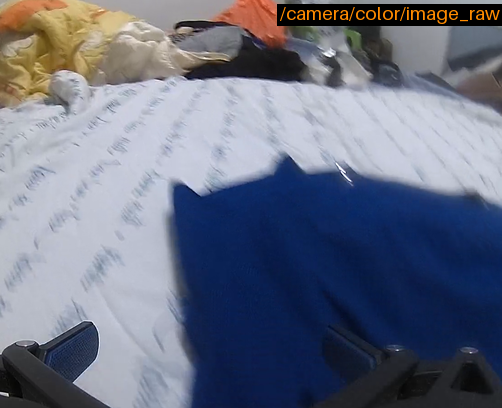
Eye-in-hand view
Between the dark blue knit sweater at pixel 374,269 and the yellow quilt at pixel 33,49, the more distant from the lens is the yellow quilt.
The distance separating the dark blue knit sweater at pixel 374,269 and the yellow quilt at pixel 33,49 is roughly 0.816 meters.
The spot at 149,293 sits 0.215 meters from the camera.
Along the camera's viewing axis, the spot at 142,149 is 0.398 meters out.
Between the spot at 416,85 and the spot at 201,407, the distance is 1.070 meters.
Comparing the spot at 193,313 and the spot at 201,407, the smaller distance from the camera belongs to the spot at 201,407.
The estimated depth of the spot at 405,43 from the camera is 2.368 meters.
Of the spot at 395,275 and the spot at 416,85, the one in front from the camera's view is the spot at 395,275.
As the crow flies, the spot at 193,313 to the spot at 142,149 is 0.266 meters.
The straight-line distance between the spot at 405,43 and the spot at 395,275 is 2.818 meters.
